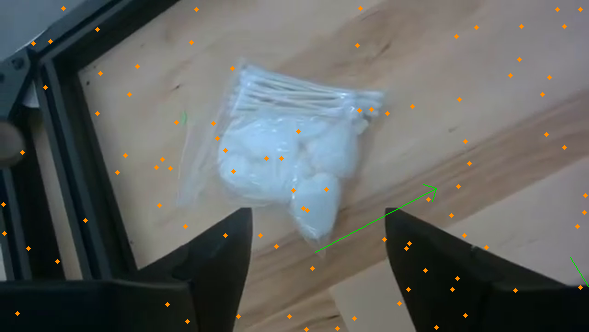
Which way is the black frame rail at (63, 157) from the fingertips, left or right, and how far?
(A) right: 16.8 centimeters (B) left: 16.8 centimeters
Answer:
(B)
